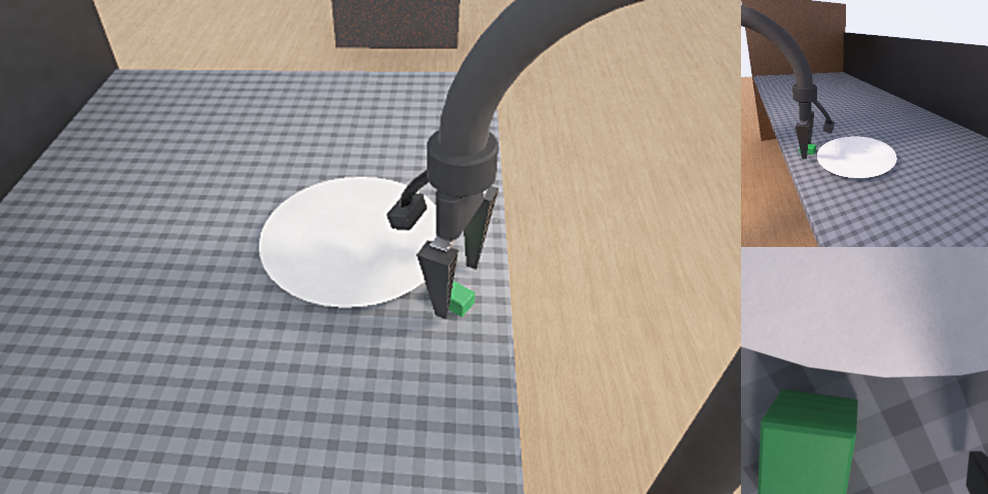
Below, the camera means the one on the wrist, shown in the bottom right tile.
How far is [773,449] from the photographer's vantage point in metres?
0.084

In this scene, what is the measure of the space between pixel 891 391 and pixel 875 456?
2.9 centimetres

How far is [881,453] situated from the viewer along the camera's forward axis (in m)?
0.114

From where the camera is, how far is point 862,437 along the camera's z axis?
11.1 centimetres

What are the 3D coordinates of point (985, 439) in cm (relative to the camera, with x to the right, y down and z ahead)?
(4.7, 2.7, 11.1)

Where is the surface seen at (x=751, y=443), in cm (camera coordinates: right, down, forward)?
(-4.4, 2.8, 11.2)

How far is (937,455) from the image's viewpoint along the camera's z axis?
114 millimetres

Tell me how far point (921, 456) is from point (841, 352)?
59 millimetres

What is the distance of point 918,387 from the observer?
4.07 inches

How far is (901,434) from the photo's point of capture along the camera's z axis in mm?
111

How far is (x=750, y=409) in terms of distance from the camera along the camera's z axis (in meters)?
0.107

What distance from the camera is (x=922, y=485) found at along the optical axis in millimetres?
119

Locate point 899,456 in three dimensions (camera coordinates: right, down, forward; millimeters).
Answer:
(14, 35, 114)

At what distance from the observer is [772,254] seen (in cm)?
7.7
